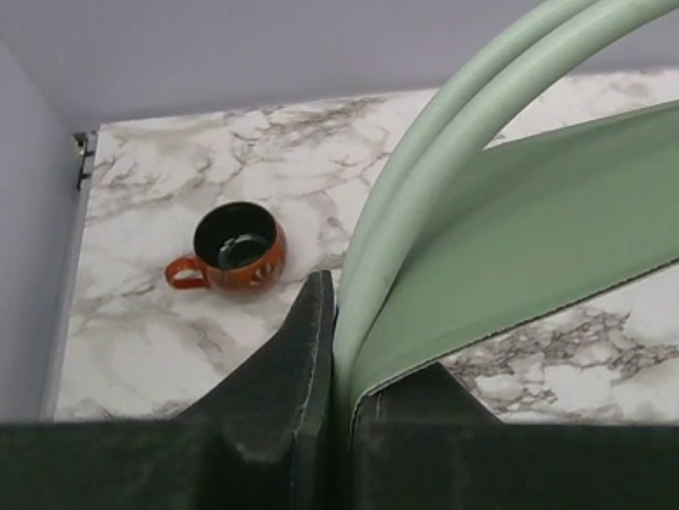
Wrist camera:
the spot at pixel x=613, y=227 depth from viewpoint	9.2 cm
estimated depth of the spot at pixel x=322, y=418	8.1 cm
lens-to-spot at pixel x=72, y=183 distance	74.7 cm
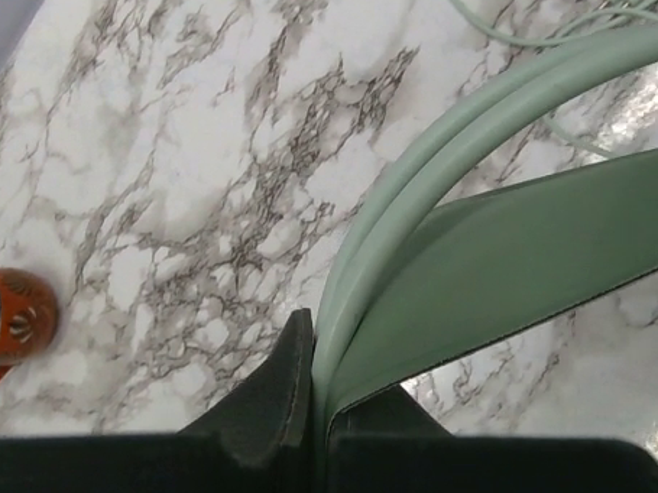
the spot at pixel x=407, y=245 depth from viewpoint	10.7 cm
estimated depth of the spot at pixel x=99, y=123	50.2 cm
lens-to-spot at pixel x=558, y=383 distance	34.0 cm
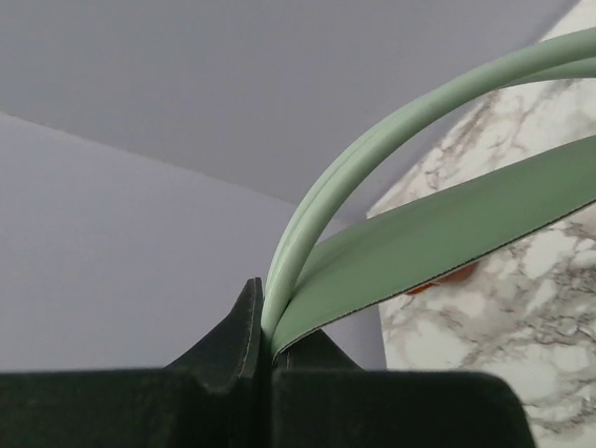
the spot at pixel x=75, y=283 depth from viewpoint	47.4 cm
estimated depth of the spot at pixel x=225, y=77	54.0 cm
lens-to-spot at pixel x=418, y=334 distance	52.9 cm
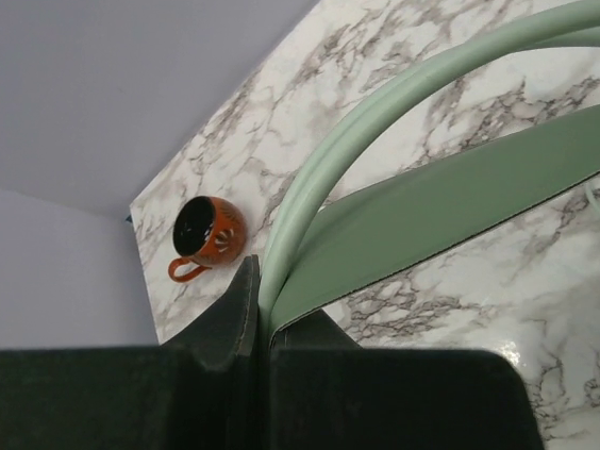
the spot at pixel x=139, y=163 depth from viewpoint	63.3 cm
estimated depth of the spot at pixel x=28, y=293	49.9 cm
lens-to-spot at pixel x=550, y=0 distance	35.7 cm
